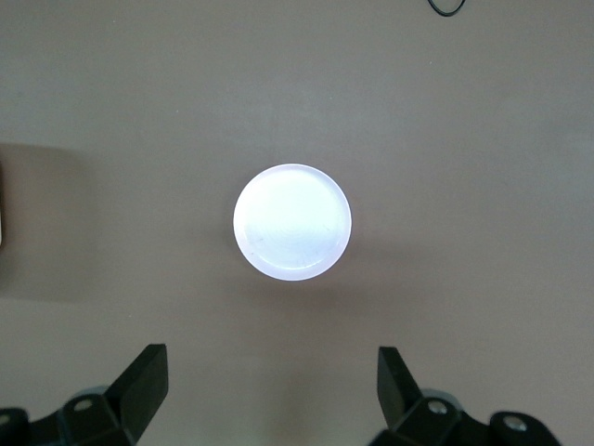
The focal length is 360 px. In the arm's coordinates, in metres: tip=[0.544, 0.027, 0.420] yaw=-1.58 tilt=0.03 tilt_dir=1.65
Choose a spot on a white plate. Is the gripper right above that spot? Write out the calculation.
White plate: at (291, 218)
Spot straight below the gripper: (297, 231)
Error right in the image ≈ -0.008 m
Error up in the image ≈ 0.020 m
Image right, in the arm's axes = (cos(yaw), sin(yaw)) = (cos(-1.58), sin(-1.58)) = (-0.009, -1.000)
Image up, in the arm's axes = (-sin(yaw), cos(yaw)) = (1.000, -0.009)
Move = error right × image right + error up × image up = -0.008 × (-0.009, -1.000) + 0.020 × (1.000, -0.009) = (0.020, 0.008) m
Target = tip + move = (0.544, 0.027) + (0.020, 0.008) = (0.564, 0.035) m
Distance to move = √(0.020² + 0.008²) = 0.022 m
Lined up (within 0.02 m)? 0.022 ≥ 0.02, so no
